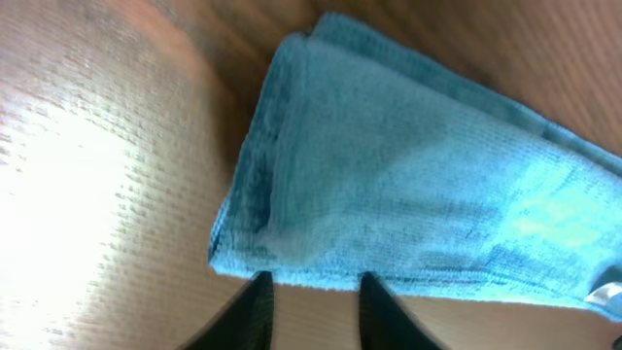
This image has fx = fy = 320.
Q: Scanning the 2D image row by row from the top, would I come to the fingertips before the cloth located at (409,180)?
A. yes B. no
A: B
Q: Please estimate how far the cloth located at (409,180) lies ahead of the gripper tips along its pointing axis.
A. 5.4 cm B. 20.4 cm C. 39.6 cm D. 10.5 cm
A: A
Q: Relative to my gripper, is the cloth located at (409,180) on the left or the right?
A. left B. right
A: B
